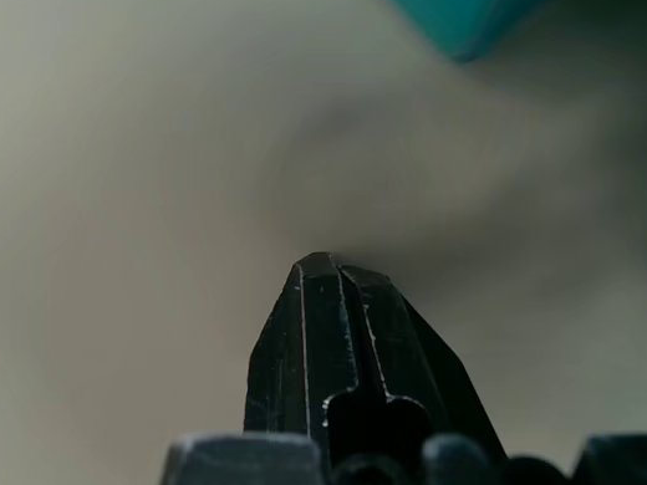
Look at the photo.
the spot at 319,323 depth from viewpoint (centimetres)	6.9
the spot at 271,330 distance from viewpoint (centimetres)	7.6
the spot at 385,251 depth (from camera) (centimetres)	10.1
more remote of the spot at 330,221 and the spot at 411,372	spot at 330,221
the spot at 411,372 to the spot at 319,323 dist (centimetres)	1.4
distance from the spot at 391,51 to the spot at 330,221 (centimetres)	3.6
